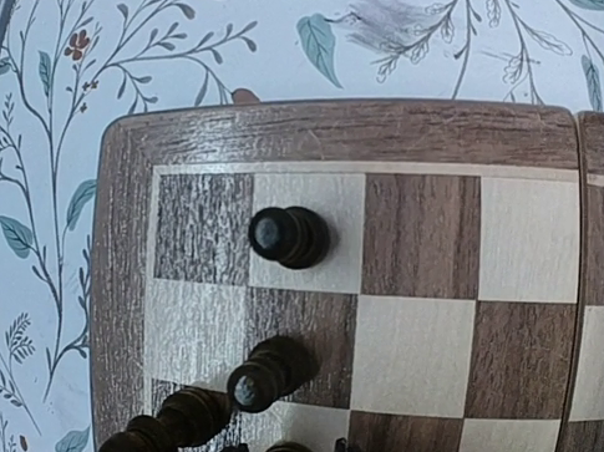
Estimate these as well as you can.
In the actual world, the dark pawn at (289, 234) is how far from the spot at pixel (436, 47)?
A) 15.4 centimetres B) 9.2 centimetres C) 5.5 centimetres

B)

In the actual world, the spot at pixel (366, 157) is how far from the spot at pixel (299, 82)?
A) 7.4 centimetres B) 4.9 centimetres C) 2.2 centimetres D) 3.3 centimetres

B)

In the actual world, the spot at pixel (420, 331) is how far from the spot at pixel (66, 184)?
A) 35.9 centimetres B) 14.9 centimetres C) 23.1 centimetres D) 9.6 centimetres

B)

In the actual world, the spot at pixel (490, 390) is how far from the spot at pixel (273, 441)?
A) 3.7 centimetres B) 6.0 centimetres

B)

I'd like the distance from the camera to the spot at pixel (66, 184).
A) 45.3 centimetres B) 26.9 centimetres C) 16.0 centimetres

C)

